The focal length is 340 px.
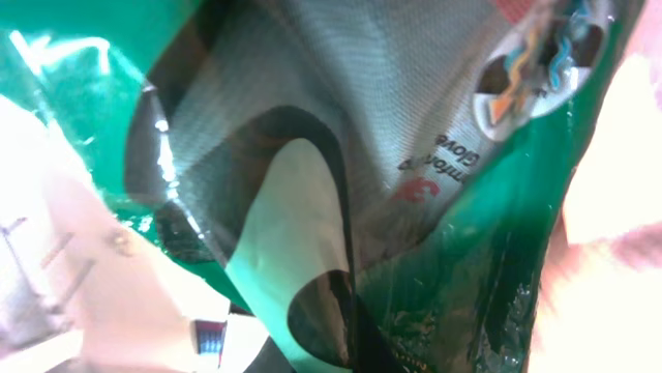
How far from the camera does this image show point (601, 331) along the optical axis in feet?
0.592

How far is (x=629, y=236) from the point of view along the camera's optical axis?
17.2 centimetres

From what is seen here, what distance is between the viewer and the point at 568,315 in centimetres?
20.2

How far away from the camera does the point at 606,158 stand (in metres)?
0.188

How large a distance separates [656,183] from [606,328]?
0.262 feet

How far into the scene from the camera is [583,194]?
200 mm

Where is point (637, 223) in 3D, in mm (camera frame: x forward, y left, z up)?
(168, -157, -19)

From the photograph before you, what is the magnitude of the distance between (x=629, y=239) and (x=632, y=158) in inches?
1.68

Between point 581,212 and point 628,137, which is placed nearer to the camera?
point 628,137

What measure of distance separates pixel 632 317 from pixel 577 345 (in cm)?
3.9

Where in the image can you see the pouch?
(341,187)

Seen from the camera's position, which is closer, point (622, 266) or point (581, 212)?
point (622, 266)

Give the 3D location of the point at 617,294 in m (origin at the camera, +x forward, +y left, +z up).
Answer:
(0.174, -0.152, -0.057)

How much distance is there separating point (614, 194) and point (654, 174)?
2.1 centimetres

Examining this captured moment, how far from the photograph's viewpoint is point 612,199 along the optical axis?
182mm

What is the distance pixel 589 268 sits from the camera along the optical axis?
19.2 centimetres

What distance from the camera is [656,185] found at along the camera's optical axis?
0.162 m
